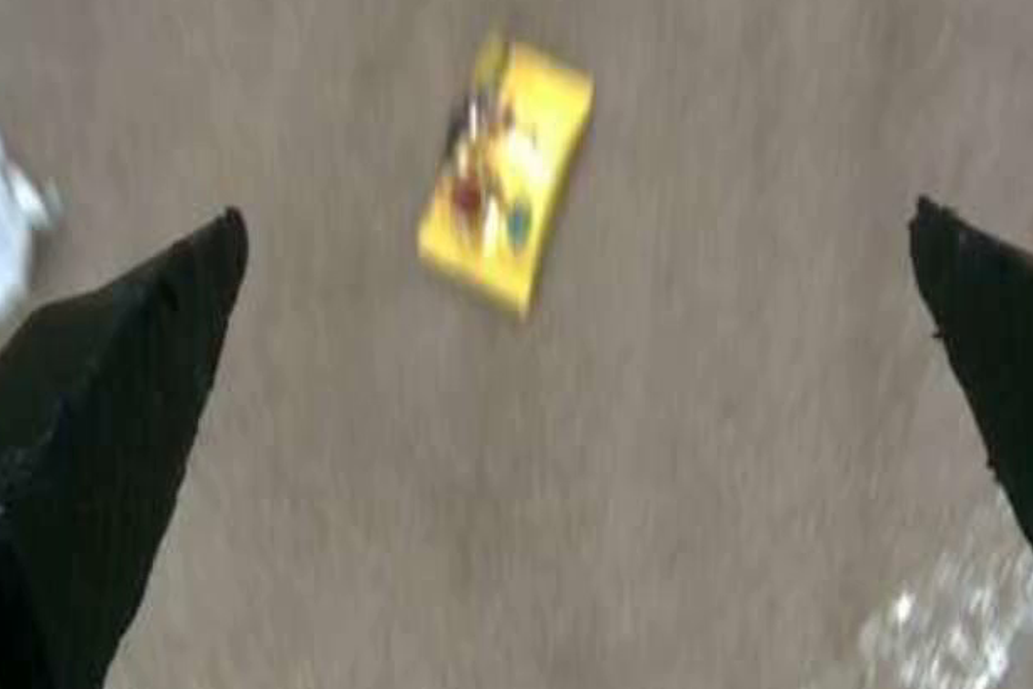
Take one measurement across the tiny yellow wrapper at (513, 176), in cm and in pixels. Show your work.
Actual size ≈ 5.7 cm
Endpoints: (444, 155), (563, 192)
Size in the image = sqrt((563 - 444)^2 + (192 - 155)^2) = 125 px
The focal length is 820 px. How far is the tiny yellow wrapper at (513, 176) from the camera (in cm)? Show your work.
Distance = focal length * actual size / size in the image = 820 * 5.7 / 125 = 37.4 cm
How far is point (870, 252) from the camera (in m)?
0.344
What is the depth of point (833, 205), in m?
0.349
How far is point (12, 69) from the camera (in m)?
0.448
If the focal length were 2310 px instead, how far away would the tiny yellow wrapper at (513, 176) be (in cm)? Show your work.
Distance = focal length * actual size / size in the image = 2310 * 5.7 / 125 = 105.3 cm
